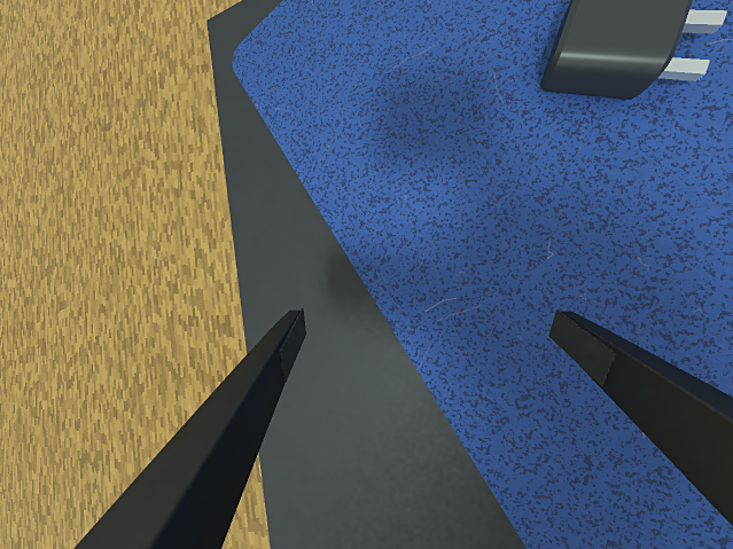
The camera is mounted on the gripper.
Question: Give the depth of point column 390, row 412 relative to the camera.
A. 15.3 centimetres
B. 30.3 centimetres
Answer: A. 15.3 centimetres

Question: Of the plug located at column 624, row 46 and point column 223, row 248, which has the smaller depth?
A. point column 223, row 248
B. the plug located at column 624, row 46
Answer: B. the plug located at column 624, row 46

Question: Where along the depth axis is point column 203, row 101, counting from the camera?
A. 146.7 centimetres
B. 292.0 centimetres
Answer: A. 146.7 centimetres

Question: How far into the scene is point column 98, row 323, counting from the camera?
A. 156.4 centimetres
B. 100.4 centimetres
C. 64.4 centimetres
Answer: A. 156.4 centimetres

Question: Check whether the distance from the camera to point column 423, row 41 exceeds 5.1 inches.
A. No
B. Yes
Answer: B. Yes

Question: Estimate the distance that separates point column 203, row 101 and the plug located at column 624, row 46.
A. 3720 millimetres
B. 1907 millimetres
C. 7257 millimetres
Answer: B. 1907 millimetres

